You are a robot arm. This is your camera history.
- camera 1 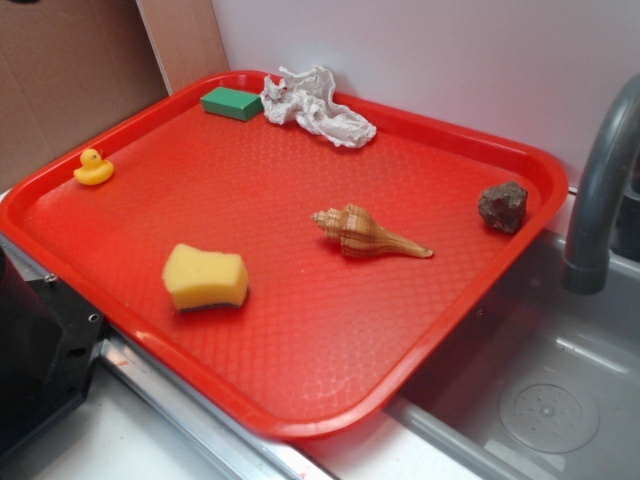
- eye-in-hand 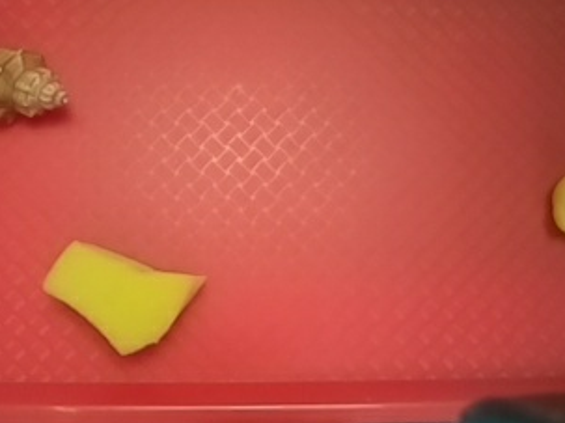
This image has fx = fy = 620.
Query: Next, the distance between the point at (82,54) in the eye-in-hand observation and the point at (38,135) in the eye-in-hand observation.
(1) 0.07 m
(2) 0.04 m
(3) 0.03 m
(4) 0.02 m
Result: 2
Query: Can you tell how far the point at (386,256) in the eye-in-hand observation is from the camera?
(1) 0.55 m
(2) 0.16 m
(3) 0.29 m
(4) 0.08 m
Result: 3
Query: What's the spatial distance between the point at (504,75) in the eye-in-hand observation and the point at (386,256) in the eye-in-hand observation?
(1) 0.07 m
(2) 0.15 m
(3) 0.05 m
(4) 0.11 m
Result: 4
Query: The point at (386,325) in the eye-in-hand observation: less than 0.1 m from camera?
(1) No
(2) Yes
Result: 1
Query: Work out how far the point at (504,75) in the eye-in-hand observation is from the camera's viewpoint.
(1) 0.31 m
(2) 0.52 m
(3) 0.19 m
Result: 1
